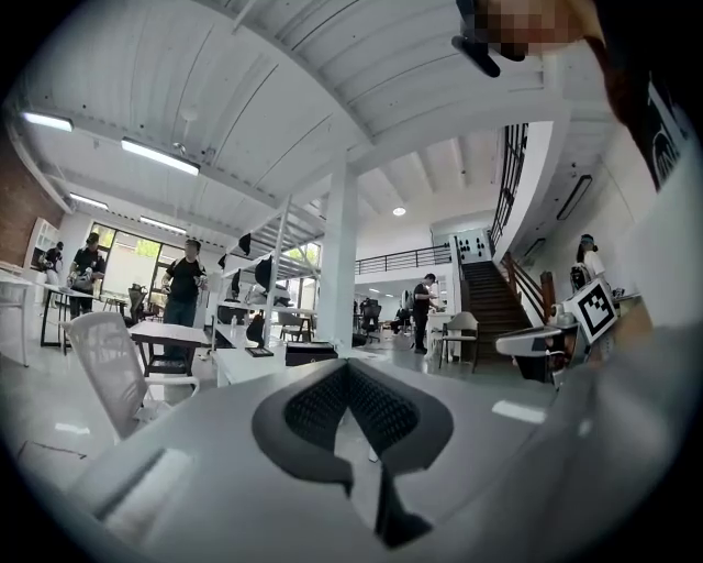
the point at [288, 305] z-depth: 1.54 m
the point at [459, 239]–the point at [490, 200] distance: 2.20 m
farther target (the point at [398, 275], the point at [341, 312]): the point at [398, 275]
